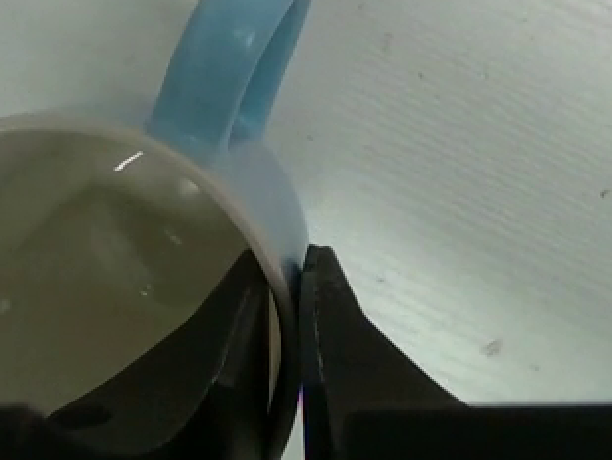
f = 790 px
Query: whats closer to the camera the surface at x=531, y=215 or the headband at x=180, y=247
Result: Headband not visible
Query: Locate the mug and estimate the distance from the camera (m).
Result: x=38, y=254, 0.18 metres
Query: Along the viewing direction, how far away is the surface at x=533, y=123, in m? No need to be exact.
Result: 0.24 metres
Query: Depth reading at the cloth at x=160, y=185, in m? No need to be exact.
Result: Not visible
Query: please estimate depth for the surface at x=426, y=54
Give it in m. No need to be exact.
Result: 0.23 metres
